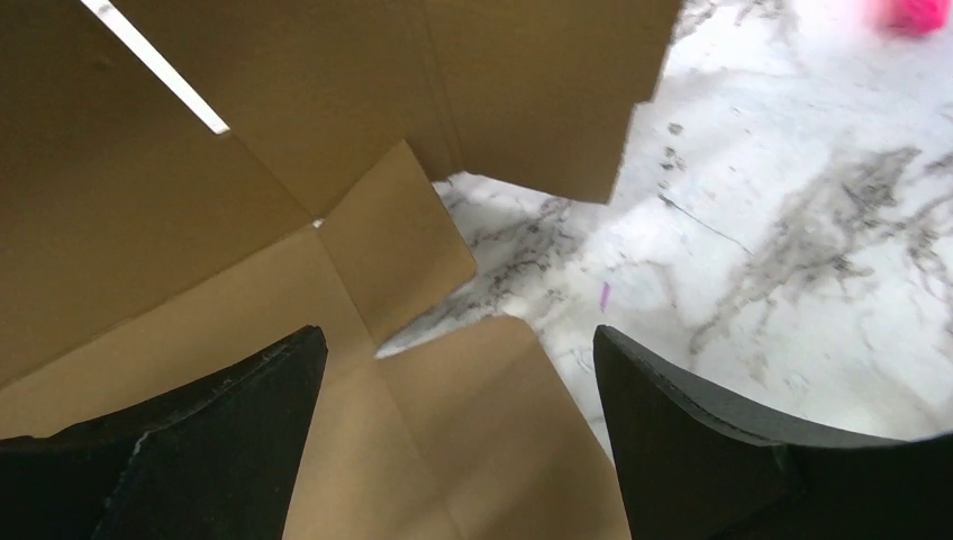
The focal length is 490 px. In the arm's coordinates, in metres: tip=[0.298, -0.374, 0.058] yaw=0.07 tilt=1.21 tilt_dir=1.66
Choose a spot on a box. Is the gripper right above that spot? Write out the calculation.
Box: pixel (170, 264)
Where the gripper would land: (465, 359)
Error right in the image ≈ -0.109 m
Error up in the image ≈ 0.032 m
Image right, in the arm's axes = (cos(yaw), sin(yaw)) = (cos(0.07), sin(0.07)) = (0.998, 0.070)
Image up, in the arm's axes = (-sin(yaw), cos(yaw)) = (-0.070, 0.998)
Move = error right × image right + error up × image up = -0.109 × (0.998, 0.070) + 0.032 × (-0.070, 0.998) = (-0.111, 0.024) m
Target = tip + move = (0.298, -0.374) + (-0.111, 0.024) = (0.187, -0.350) m
Distance to move = √((-0.111)² + 0.024²) = 0.114 m
Lined up (within 0.02 m)? 0.114 ≥ 0.02, so no
